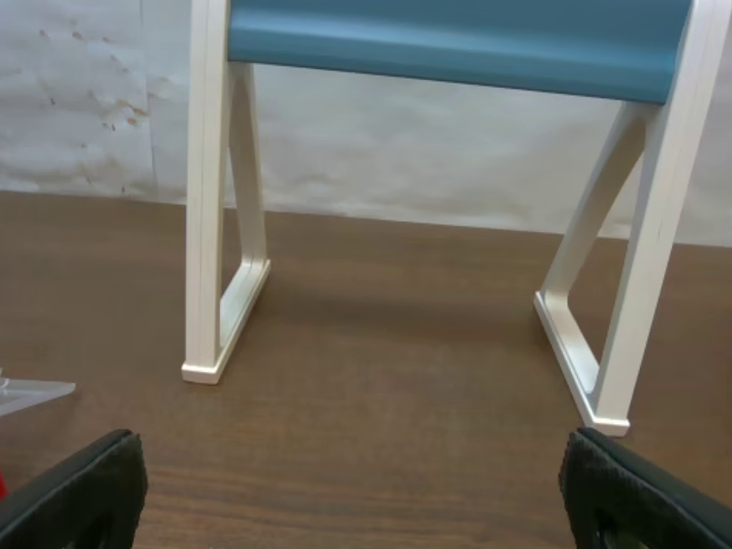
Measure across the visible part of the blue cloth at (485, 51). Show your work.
Real size: about 24.9 cm
Edge pixels: (229, 51), (677, 51)
Apparent size = 677 - 229 = 448 px
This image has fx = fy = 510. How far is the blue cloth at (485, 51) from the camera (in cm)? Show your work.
Depth = focal length * real size / apparent size = 510 * 24.9 / 448 = 28.3 cm
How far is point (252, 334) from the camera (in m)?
0.408
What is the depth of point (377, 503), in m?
0.285
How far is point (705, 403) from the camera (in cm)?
38.1
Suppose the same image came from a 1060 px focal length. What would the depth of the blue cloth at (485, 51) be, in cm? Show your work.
Depth = focal length * real size / apparent size = 1060 * 24.9 / 448 = 58.9 cm
